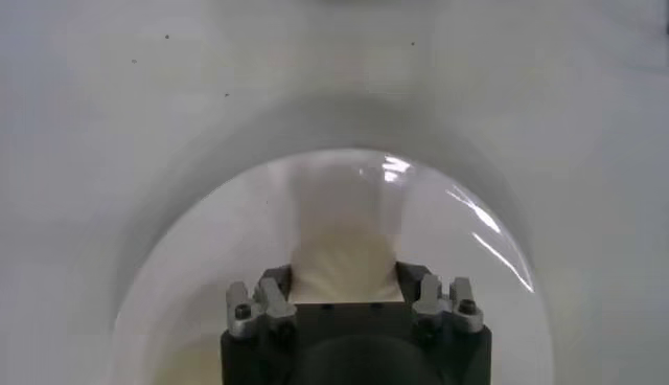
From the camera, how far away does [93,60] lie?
9.75 inches

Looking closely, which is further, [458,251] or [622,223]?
[622,223]

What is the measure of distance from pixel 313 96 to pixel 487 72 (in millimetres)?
152

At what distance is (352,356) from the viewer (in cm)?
12.8

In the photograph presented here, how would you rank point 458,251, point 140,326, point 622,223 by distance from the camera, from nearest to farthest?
point 140,326, point 458,251, point 622,223

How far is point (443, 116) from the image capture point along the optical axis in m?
0.286

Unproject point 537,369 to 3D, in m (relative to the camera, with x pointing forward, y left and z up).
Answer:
(0.279, -0.165, -0.140)

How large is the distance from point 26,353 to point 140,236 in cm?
10.6

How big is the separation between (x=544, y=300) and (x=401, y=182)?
0.547ft

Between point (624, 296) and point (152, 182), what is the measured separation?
41.0cm

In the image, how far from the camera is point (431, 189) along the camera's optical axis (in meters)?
0.264

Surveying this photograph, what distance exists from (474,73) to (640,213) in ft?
0.657

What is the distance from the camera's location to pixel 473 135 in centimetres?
29.0

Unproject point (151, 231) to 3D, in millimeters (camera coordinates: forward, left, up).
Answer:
(250, 135, -24)

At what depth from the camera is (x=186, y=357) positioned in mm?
243

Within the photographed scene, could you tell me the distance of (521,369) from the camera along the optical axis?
279mm

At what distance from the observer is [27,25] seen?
24.2cm

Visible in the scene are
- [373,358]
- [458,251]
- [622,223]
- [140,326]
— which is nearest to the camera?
[373,358]

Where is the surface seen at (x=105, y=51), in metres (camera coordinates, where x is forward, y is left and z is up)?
(0.249, 0.169, 0.107)

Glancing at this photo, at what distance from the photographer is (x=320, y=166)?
0.829ft

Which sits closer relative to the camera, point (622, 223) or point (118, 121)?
point (118, 121)

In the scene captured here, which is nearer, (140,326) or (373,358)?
(373,358)

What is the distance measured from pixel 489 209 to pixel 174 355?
26.8cm
